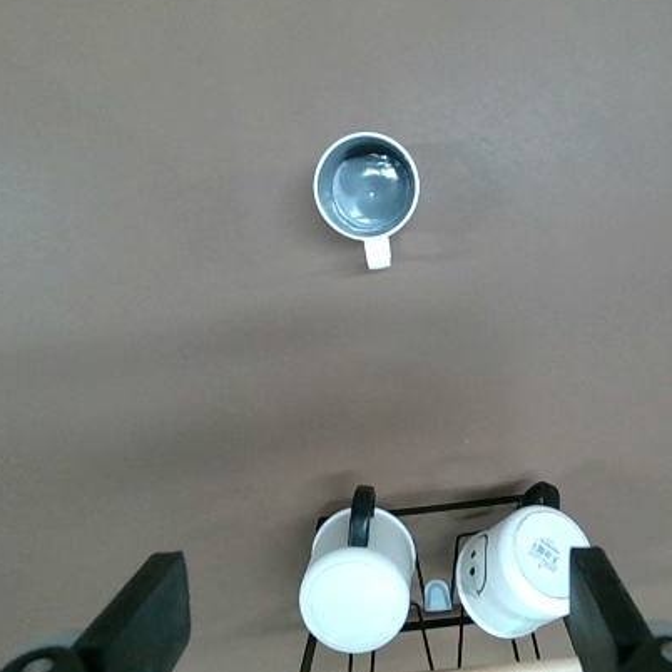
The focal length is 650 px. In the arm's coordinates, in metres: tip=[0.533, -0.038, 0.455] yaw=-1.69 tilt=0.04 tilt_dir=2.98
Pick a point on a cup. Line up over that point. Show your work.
Cup: pixel (356, 580)
Going straight down, the gripper lands at: (406, 312)
Error right in the picture ≈ -0.039 m
Error up in the picture ≈ -0.188 m
Picture right, in the arm's axes = (cos(yaw), sin(yaw)) = (cos(-1.69), sin(-1.69)) = (-0.119, -0.993)
Picture up, in the arm's axes = (-sin(yaw), cos(yaw)) = (0.993, -0.119)
Move = error right × picture right + error up × picture up = -0.039 × (-0.119, -0.993) + (-0.188) × (0.993, -0.119) = (-0.182, 0.061) m
Goal = tip + move = (0.533, -0.038) + (-0.182, 0.061) = (0.351, 0.023) m
Distance to move = √((-0.182)² + 0.061²) = 0.192 m
Lined up to begin with (within 0.02 m)? 0.192 ≥ 0.02, so no
